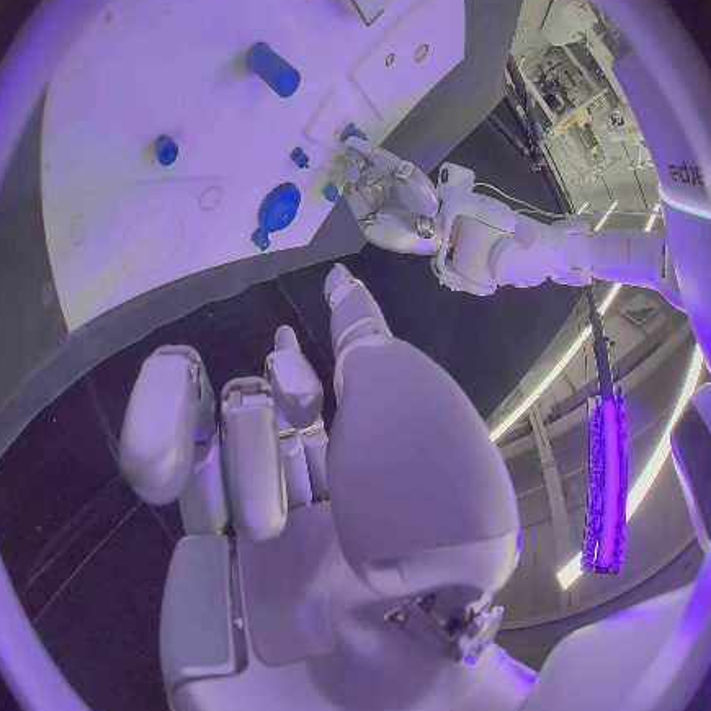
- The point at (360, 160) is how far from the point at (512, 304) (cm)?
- About 117.2 cm
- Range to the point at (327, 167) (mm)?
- About 268 mm
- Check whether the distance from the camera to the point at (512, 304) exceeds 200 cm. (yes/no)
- No
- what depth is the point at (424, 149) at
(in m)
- About 0.424 m
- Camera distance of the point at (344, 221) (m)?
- About 0.480 m
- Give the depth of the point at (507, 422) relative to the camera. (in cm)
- About 204.4 cm
